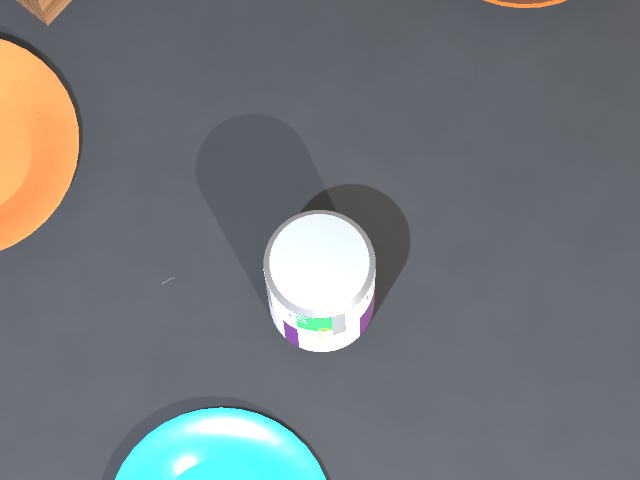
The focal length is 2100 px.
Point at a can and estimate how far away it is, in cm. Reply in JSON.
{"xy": [320, 280], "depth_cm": 137.6}
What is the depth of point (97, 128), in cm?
152.3
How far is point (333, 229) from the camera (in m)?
1.385
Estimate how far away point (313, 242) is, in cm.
138.3
